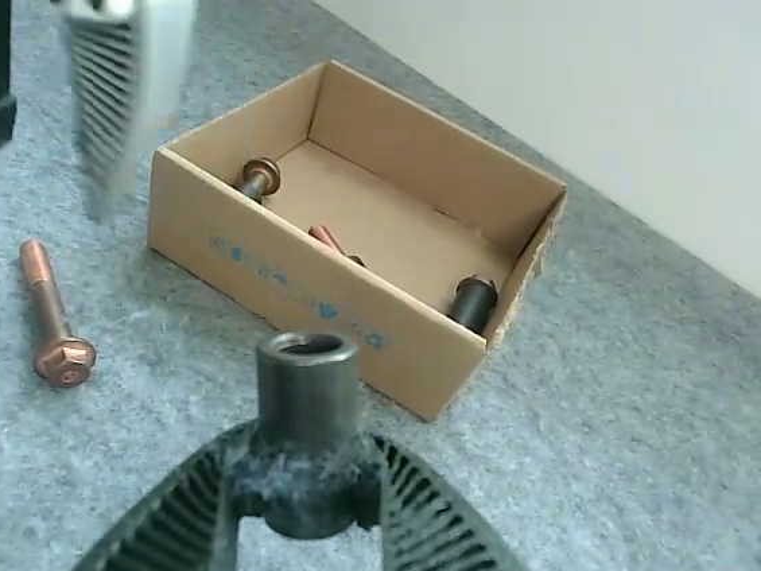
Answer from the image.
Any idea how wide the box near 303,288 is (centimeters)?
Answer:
Probably around 15.9 cm.
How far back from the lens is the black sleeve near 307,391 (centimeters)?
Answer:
10.3 cm.
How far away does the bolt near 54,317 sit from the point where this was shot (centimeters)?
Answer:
22.9 cm, roughly.
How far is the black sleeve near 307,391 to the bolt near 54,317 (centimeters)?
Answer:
16.3 cm or so.
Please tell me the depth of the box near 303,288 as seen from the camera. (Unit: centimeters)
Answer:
24.2 cm from the camera.
